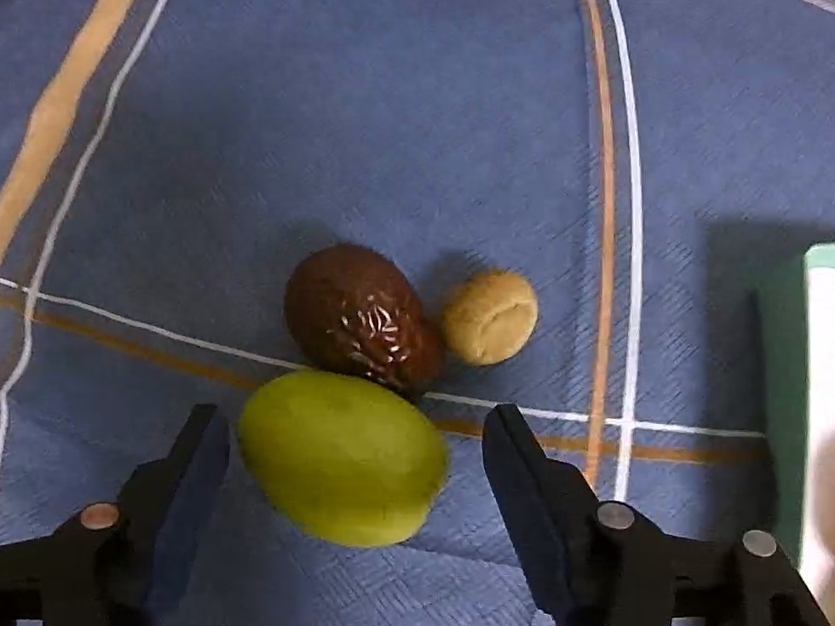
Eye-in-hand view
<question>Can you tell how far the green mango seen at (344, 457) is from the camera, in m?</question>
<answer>0.104 meters</answer>
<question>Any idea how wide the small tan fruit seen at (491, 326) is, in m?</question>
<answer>0.026 meters</answer>
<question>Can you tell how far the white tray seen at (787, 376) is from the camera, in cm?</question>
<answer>10.5 centimeters</answer>
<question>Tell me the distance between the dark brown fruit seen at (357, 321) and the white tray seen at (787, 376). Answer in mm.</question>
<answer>122 millimeters</answer>
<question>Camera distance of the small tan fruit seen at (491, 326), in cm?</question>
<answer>12.5 centimeters</answer>
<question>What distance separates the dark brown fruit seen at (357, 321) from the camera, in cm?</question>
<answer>12.2 centimeters</answer>
